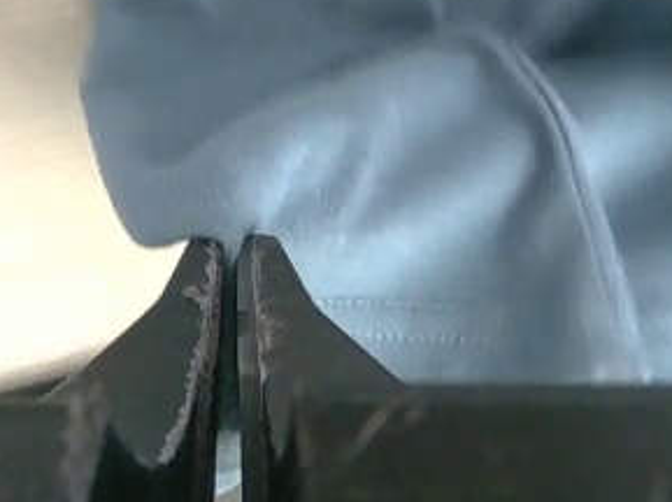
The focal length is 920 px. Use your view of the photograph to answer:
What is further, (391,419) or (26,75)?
(26,75)

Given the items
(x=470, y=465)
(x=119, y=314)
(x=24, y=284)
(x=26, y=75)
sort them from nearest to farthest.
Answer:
(x=470, y=465), (x=26, y=75), (x=24, y=284), (x=119, y=314)

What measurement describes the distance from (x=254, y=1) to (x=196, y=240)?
148 mm

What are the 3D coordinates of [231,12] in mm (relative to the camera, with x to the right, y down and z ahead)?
(-31, -71, 263)

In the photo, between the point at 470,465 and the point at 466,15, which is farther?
the point at 466,15

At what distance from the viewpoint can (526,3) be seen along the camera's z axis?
312 millimetres

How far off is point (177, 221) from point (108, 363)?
0.055 meters

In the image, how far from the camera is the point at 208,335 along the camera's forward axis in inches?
3.96

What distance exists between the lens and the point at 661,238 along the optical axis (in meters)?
0.211

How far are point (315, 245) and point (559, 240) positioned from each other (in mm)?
58

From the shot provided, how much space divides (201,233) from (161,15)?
13.4cm

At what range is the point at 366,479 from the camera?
3.4 cm

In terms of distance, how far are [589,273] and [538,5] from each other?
5.77 inches

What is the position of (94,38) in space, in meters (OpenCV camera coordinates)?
(-0.069, -0.061, 0.252)

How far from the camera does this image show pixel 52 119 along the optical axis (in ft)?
0.856

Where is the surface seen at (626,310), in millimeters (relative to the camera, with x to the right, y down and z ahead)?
(60, 12, 199)

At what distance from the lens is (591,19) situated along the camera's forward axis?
0.303 metres

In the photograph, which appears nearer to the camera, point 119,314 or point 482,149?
point 482,149

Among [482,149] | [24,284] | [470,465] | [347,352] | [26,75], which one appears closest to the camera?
[470,465]

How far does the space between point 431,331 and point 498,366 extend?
0.016 m

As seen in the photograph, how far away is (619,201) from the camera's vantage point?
0.213 meters

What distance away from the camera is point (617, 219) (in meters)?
0.212

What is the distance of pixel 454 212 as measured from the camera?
18.4 centimetres
